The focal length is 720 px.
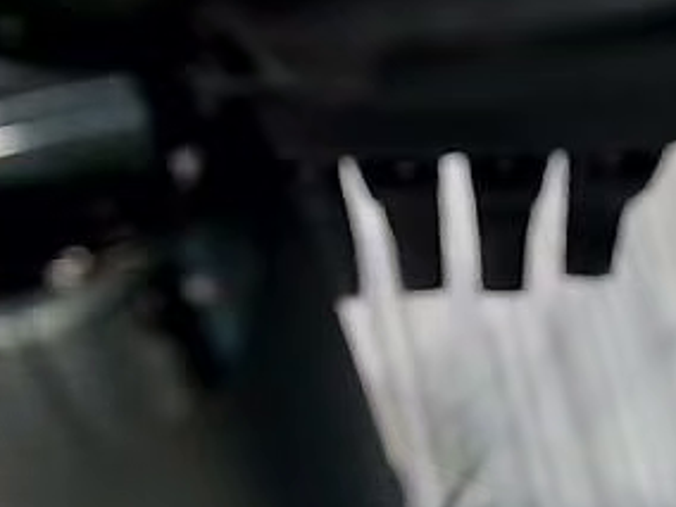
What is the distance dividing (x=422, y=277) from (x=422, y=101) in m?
0.080

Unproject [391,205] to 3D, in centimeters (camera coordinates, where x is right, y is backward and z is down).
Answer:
(1.0, -12.7, -0.8)

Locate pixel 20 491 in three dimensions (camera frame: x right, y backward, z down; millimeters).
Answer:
(-26, -65, 20)

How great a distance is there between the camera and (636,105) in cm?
6.5

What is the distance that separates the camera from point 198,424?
0.062 m

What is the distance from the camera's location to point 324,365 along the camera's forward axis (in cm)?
6.9

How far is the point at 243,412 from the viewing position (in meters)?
0.063

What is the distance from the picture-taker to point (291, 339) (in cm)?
6.6

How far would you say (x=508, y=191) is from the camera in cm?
13.0

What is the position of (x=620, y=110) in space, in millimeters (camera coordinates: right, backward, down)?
(27, -66, -14)

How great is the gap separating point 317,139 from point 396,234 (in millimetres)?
64

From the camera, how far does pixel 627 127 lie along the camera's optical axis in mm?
69

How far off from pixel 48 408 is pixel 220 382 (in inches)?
0.50

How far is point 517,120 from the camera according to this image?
6.9cm

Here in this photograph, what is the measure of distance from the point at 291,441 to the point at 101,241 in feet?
0.076

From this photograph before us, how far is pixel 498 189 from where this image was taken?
5.12 inches
